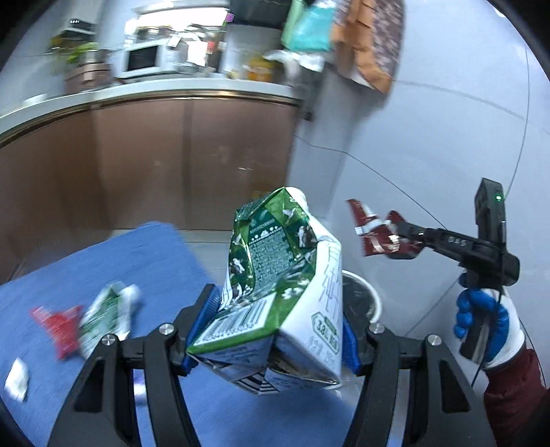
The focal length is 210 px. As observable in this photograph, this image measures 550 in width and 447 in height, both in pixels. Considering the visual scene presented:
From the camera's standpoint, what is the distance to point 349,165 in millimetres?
708

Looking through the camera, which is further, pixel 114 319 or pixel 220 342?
pixel 114 319

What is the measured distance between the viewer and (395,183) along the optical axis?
498 millimetres

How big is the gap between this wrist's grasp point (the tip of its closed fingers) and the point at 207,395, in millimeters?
181

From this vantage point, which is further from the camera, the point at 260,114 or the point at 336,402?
the point at 260,114

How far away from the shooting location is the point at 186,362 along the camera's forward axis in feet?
0.21

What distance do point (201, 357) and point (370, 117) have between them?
74.0cm

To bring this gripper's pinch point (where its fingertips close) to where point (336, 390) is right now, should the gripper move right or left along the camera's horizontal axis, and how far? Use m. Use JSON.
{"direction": "right", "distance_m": 0.084}

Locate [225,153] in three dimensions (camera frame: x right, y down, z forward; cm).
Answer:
(-19.4, -32.5, 82.0)

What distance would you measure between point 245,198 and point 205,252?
1.114 ft

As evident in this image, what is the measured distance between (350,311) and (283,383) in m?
0.04

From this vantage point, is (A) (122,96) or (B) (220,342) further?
(A) (122,96)

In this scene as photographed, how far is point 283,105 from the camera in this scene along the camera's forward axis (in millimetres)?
741

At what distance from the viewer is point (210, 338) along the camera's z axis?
0.223 feet

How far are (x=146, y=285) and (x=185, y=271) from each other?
0.238 feet

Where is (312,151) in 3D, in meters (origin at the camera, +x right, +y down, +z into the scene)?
(0.144, -0.286, 0.710)

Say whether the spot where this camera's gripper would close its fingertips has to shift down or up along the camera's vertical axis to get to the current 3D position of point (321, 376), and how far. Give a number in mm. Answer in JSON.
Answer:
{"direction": "down", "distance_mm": 20}

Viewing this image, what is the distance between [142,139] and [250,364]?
3.037 ft

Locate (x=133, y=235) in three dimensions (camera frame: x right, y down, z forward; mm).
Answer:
(-286, 8, 371)

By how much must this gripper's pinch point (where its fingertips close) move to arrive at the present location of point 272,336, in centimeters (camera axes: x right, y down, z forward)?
(0.0, -0.4, -7.4)

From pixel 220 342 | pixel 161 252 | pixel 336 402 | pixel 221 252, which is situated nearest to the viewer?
pixel 220 342

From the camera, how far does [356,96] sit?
1.949 ft

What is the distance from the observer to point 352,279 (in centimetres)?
62.1

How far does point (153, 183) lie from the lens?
82.1 centimetres

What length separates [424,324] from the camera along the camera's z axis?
37.8 cm

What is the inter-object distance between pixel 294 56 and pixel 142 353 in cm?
71.4

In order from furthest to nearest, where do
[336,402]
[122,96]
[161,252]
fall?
1. [122,96]
2. [161,252]
3. [336,402]
